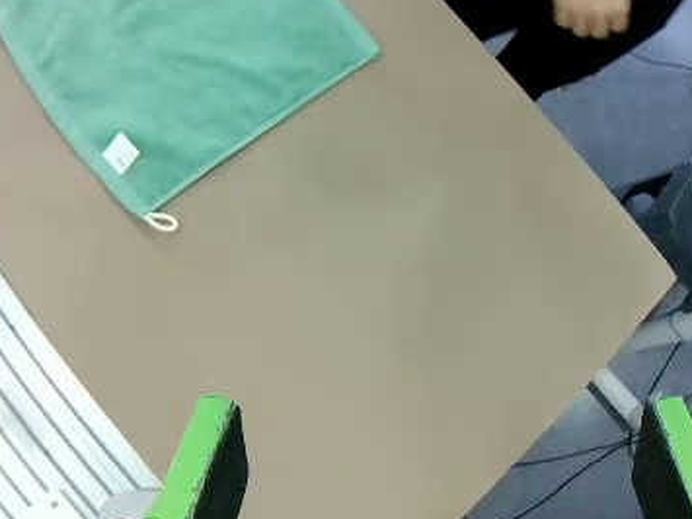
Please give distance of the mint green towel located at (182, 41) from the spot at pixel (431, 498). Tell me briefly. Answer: About 560 millimeters, straight-line.
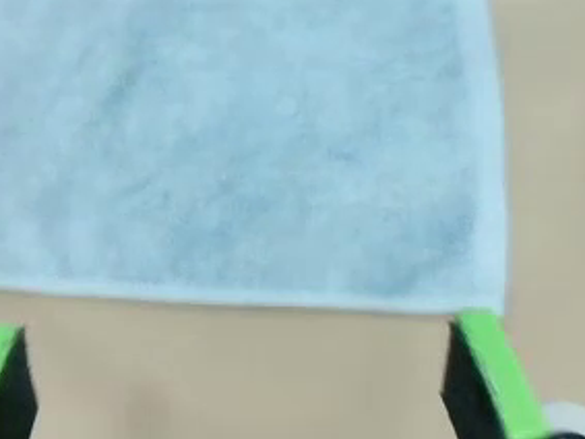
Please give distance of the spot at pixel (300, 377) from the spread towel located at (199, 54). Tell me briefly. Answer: About 184 millimeters, straight-line.
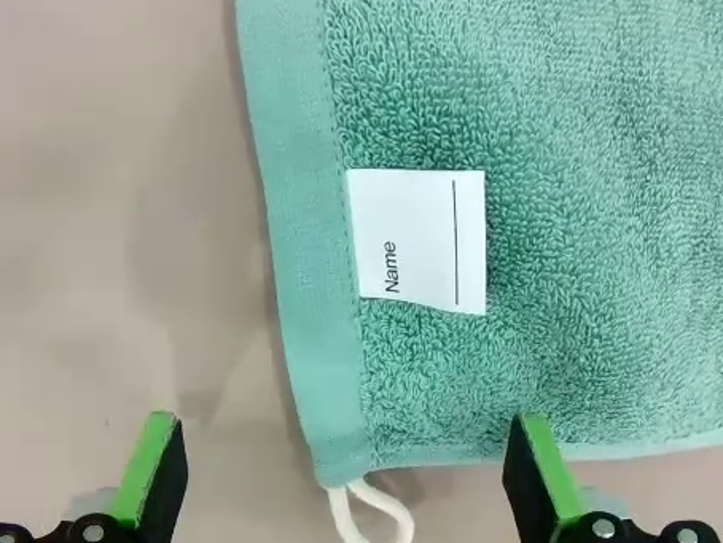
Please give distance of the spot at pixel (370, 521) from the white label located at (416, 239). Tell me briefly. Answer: About 92 millimeters, straight-line.
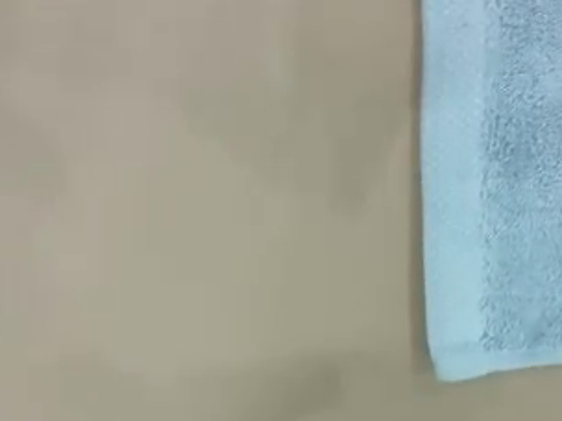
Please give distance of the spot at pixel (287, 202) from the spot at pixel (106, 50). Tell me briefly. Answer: About 72 millimeters, straight-line.
